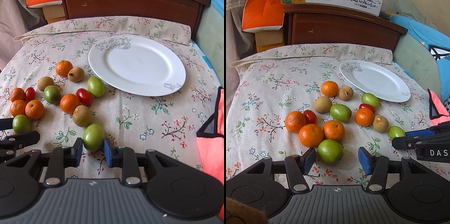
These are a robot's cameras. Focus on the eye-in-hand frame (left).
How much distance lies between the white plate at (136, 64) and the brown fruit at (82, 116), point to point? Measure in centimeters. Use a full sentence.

A string stretched from the white plate at (136, 64) to the brown fruit at (82, 116) would measure 16.1 centimeters.

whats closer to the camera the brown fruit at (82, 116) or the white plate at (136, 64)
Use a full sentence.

Between the brown fruit at (82, 116) and the white plate at (136, 64), the one that comes first in depth is the brown fruit.

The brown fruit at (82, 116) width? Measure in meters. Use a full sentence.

The breadth of the brown fruit at (82, 116) is about 0.027 meters.

